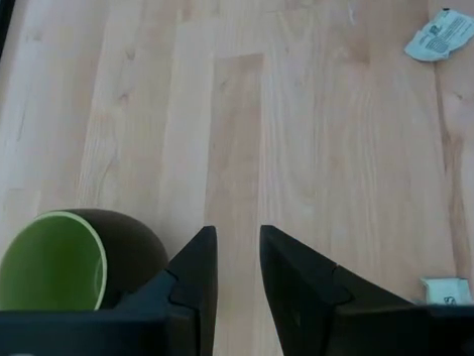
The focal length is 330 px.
At full length, the pale green packet at pixel x=443, y=35 measures close to 5.0 cm.
